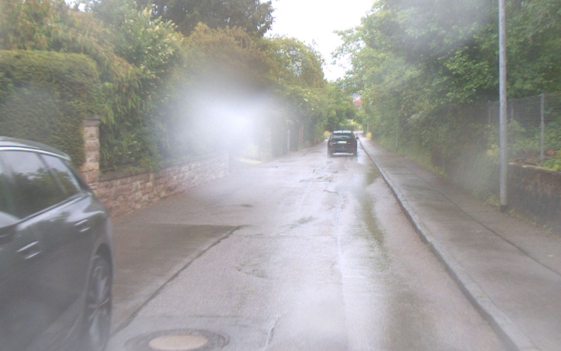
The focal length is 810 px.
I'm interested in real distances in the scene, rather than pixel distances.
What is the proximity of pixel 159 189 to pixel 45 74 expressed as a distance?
17.8ft

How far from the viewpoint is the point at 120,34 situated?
49.4 feet

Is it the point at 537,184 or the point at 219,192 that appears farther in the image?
the point at 219,192

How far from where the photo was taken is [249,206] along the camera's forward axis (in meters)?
17.3

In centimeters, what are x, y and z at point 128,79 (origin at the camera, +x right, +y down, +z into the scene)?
(-256, -155, 1387)

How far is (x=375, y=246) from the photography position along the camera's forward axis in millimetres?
11280

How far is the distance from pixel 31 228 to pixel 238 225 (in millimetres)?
9509

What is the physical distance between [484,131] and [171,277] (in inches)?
404

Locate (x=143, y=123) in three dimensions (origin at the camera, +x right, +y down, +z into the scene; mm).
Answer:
(-2616, -947, 15717)

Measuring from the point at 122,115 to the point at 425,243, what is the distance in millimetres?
5732

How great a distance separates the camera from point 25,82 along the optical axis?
11912 millimetres

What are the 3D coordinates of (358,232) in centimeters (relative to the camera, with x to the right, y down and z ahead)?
(124, 86, 1289)

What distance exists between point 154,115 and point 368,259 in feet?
24.4

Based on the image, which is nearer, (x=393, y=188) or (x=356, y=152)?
(x=393, y=188)

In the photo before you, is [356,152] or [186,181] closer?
[186,181]

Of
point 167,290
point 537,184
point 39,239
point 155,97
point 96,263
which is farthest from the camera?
point 155,97

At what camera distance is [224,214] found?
15.6m

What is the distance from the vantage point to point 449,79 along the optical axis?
17177 millimetres

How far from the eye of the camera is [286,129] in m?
49.4

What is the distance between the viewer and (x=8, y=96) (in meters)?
11.7

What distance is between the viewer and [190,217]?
14996 millimetres

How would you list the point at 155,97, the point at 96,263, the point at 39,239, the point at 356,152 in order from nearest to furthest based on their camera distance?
the point at 39,239, the point at 96,263, the point at 155,97, the point at 356,152

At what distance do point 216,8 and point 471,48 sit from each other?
32.3 feet
